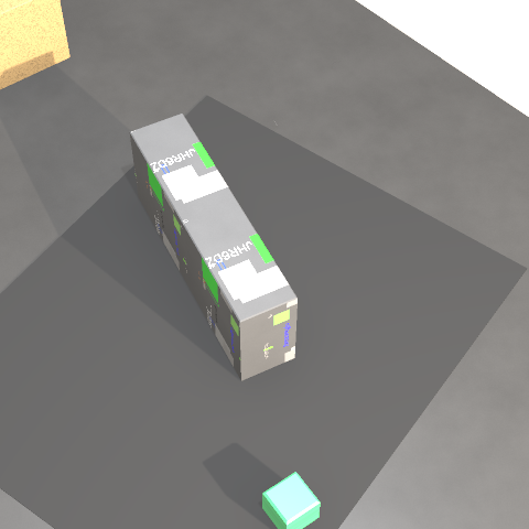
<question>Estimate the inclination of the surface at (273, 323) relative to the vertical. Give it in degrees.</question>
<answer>0</answer>
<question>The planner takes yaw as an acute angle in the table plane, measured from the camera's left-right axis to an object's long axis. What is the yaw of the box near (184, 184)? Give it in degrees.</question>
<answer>63</answer>
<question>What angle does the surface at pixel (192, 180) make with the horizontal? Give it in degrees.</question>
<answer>0</answer>
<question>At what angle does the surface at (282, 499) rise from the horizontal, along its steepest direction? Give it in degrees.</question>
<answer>0</answer>
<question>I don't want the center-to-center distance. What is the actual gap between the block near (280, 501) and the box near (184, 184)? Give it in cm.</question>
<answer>8.7</answer>
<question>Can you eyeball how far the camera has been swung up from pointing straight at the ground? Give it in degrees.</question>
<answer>36</answer>
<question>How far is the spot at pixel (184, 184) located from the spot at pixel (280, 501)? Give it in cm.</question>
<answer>22.8</answer>
